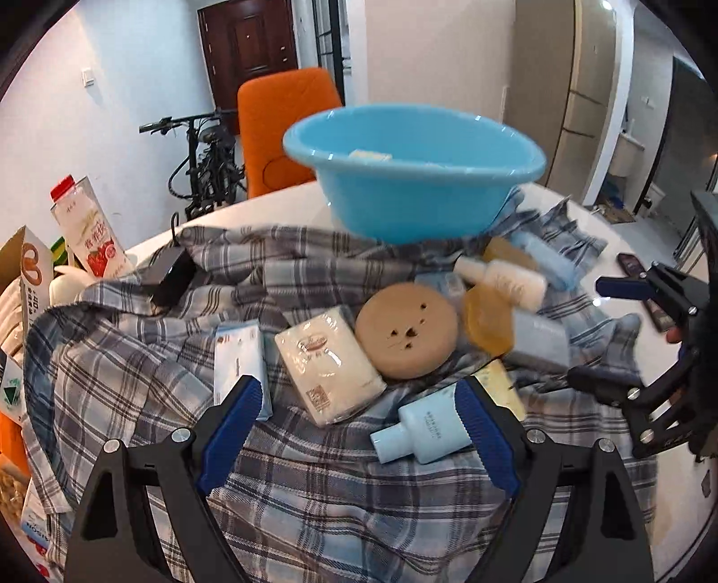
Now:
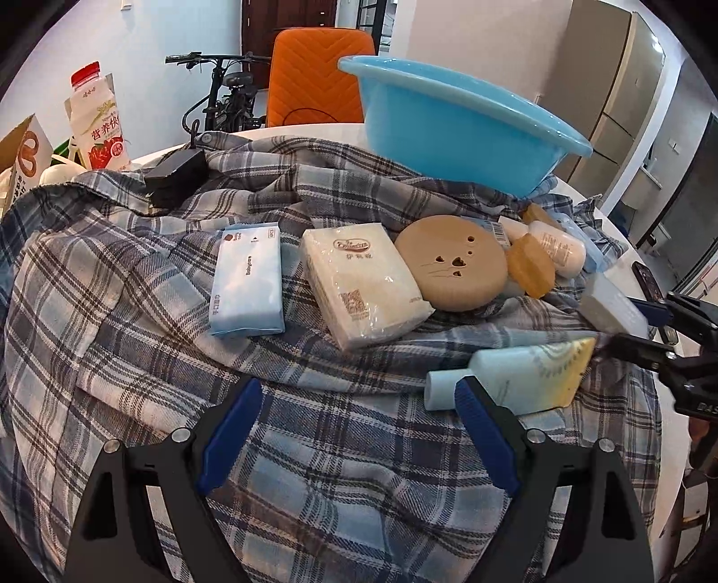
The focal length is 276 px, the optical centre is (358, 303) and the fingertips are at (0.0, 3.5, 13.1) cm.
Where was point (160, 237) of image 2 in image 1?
[167, 341]
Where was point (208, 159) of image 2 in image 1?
[192, 255]
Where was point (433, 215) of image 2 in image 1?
[388, 285]
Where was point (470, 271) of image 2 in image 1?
[421, 341]
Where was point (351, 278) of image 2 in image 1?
[313, 375]
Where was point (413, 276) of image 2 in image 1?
[368, 357]
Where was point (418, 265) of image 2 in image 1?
[375, 342]
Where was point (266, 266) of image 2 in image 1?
[251, 364]
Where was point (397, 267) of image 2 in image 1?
[352, 355]
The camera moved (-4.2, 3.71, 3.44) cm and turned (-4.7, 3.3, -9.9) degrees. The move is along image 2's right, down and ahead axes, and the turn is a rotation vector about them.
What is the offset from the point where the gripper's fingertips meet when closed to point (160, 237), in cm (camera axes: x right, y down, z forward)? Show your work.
In image 1: (167, 341)
Lens distortion: too large to triangulate
Depth ≈ 16.1 cm
Right of the camera ≈ -14.7 cm
Down from the camera ≈ -4.9 cm
Offset = (right, down, depth) - fingertips = (-14.7, -4.9, 16.1) - (0.0, 3.5, 13.1) = (-14.7, -8.4, 3.0) cm
Between the fingers? no
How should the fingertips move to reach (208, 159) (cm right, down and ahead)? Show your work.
In image 1: (192, 255)
Lens distortion: too large to triangulate
Depth ≈ 23.0 cm
Right of the camera ≈ -15.8 cm
Down from the camera ≈ -15.2 cm
Offset = (right, down, depth) - fingertips = (-15.8, -15.2, 23.0) - (0.0, 3.5, 13.1) = (-15.8, -18.7, 9.9) cm
Between the fingers? no
